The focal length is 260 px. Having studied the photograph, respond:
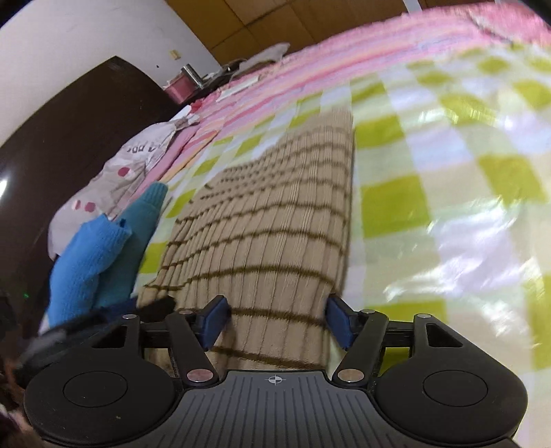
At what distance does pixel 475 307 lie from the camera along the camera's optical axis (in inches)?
4.54

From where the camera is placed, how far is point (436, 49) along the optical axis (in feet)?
1.083

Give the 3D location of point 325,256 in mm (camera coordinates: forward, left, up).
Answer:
(142, -28, -10)

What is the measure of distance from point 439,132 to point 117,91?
1.458 meters

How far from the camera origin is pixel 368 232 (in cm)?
19.0

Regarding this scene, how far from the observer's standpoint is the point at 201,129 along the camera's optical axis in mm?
820

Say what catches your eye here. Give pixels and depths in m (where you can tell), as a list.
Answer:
- sweater (276, 214)
- spotted pillow (114, 179): 0.654 m
- dark headboard (69, 121): 0.803 m

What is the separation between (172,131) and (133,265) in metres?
0.626

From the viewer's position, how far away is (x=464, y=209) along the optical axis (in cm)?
15.1

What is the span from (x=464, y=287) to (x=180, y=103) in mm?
1640

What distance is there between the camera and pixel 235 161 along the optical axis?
0.420 meters

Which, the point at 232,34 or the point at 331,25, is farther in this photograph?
the point at 232,34

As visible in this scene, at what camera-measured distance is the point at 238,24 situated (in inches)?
62.11

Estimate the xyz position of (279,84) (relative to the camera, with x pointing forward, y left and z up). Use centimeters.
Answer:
(65.7, -1.0, 45.0)

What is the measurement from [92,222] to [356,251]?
1.277 feet

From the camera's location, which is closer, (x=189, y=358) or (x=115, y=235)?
(x=189, y=358)

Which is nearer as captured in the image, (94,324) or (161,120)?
(94,324)

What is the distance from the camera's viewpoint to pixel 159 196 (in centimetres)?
43.2
